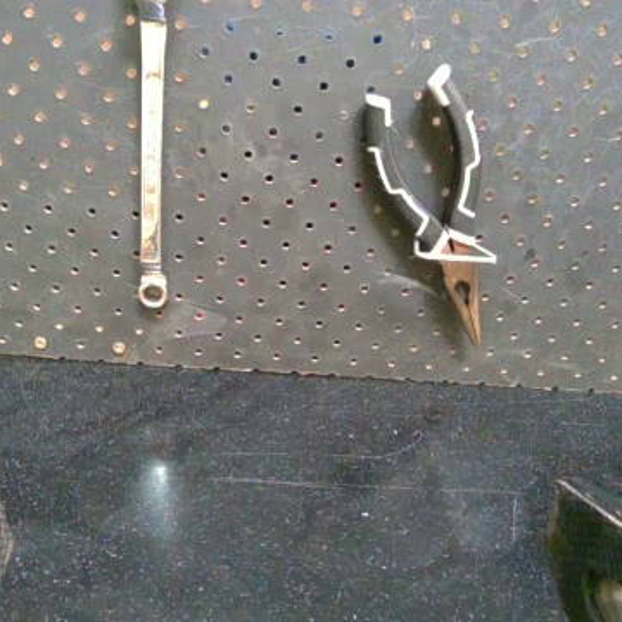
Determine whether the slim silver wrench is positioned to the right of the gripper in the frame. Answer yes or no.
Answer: No
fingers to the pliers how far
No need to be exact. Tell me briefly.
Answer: It's 27 cm.
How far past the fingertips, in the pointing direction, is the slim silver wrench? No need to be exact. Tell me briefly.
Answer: 25 cm from the fingertips.
